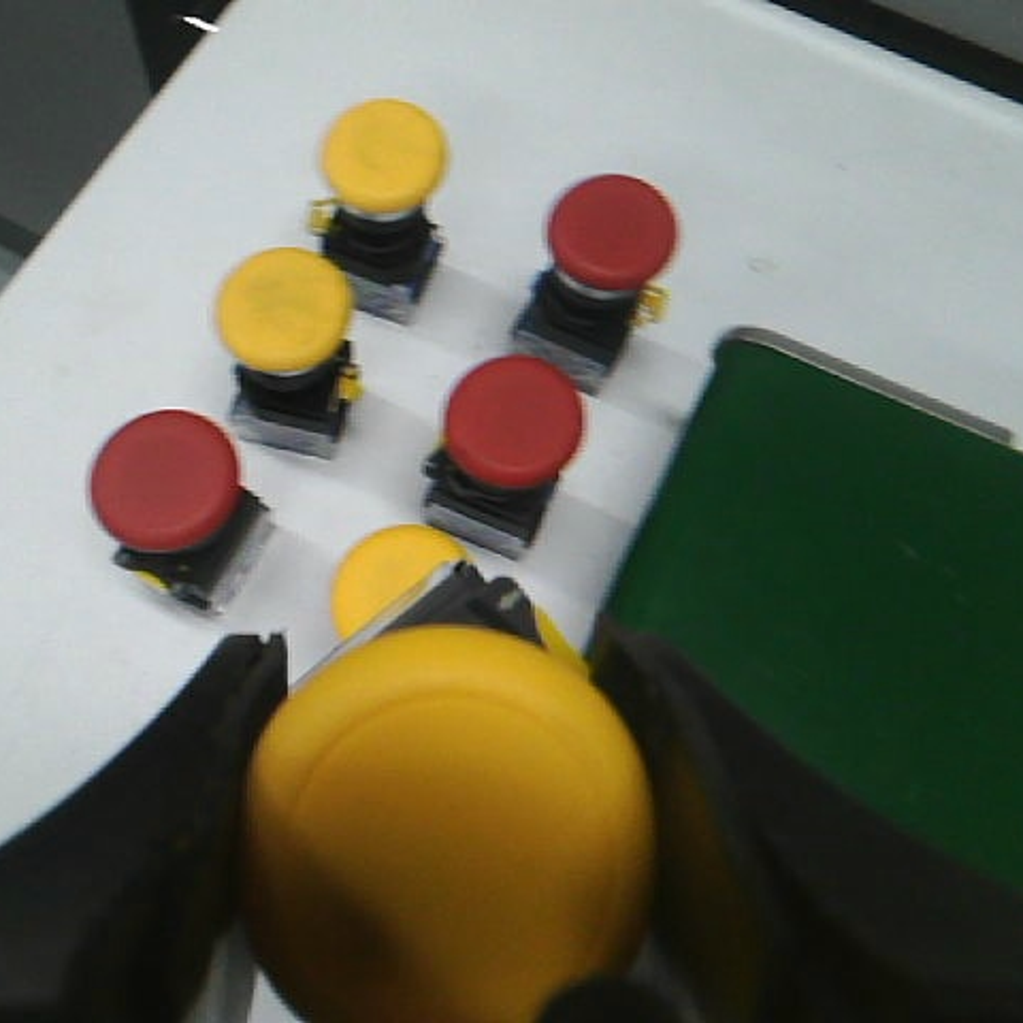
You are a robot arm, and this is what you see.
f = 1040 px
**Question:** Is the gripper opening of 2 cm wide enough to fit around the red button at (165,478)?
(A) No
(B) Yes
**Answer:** (A)

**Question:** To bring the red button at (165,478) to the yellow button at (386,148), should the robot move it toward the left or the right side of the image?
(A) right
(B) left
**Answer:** (A)

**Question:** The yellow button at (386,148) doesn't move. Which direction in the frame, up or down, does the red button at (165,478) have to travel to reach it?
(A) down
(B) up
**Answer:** (B)

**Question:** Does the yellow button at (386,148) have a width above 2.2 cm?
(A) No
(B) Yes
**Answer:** (B)

